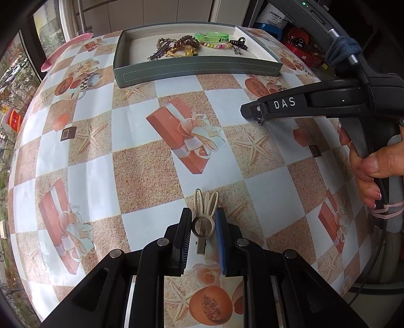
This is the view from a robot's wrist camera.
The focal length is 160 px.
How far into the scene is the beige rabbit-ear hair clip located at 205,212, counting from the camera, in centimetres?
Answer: 13cm
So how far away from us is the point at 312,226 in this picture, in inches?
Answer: 6in
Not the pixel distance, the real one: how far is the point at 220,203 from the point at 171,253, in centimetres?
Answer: 8cm
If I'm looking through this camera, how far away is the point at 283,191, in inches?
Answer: 6in
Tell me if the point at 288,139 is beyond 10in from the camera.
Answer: no
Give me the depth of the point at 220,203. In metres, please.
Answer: 0.15m
